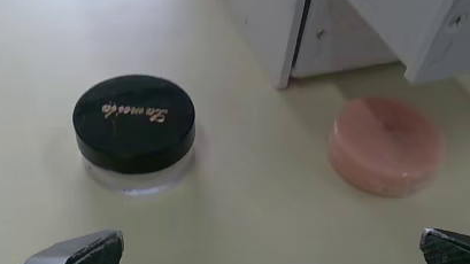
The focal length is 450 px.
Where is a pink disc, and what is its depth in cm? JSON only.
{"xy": [386, 147], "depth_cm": 20.9}
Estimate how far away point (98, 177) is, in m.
0.197
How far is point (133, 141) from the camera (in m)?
0.186
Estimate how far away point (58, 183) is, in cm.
19.5
